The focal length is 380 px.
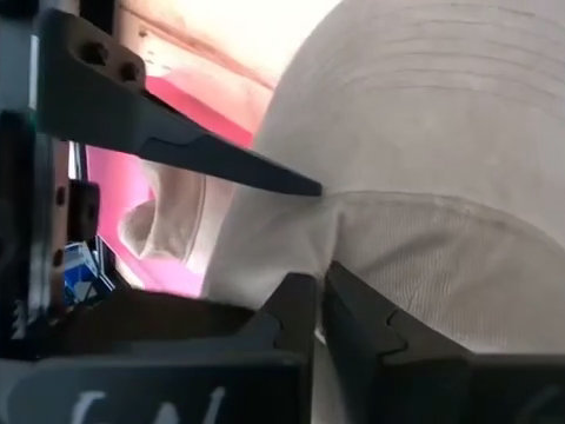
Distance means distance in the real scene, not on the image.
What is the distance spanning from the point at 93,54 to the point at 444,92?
0.114 meters

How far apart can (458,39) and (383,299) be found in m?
0.113

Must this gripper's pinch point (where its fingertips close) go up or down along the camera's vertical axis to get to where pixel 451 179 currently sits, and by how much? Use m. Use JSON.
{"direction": "up", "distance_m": 0.031}

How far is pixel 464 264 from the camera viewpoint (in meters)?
0.121

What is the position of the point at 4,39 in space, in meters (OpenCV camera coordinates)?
(-0.074, -0.046, 0.101)

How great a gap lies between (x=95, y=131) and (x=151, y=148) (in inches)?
0.58

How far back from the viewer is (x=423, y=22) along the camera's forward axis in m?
0.145

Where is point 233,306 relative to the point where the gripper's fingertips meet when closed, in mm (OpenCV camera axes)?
(-27, 11, 16)

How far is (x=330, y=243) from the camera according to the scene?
4.64 inches

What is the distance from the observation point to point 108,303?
0.129m

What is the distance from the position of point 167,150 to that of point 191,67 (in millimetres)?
277

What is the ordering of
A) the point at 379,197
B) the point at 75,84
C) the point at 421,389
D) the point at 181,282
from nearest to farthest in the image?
the point at 421,389
the point at 75,84
the point at 379,197
the point at 181,282

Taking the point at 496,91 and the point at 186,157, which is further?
the point at 496,91

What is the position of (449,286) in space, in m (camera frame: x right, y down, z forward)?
(0.053, 0.024, 0.120)

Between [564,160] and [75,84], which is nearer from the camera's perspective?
[75,84]

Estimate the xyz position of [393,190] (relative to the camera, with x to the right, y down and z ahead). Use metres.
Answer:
(0.036, -0.007, 0.124)

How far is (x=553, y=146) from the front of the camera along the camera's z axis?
13.8 centimetres

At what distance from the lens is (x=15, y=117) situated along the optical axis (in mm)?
107

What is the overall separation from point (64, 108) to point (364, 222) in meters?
0.090

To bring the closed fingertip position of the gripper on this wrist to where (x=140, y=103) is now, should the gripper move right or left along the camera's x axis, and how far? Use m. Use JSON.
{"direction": "left", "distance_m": 0.050}

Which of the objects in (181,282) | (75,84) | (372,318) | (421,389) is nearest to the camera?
(421,389)

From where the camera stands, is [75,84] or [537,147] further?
[537,147]

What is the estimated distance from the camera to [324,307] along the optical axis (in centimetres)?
9.3

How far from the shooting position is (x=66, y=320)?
0.397 feet

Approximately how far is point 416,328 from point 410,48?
4.50 inches

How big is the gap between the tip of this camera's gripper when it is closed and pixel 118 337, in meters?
0.061

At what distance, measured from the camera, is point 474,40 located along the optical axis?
141 millimetres
